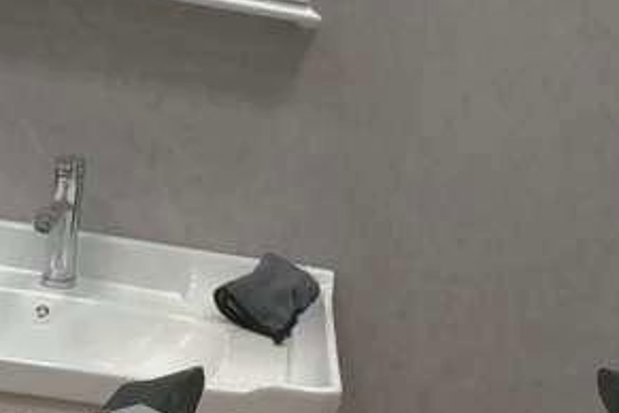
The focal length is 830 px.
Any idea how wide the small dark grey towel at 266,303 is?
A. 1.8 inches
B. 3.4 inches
B.
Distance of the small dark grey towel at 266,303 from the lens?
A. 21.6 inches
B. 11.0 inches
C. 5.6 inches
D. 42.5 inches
D.
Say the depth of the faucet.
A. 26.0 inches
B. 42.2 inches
B.
